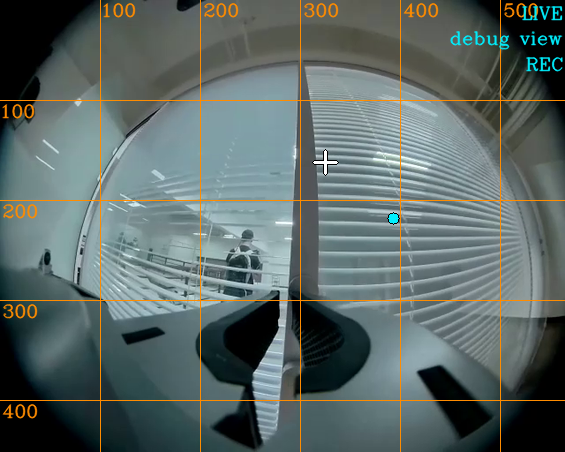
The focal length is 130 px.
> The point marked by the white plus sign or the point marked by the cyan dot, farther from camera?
The point marked by the white plus sign
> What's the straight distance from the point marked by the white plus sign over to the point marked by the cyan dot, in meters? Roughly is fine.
About 0.13 m
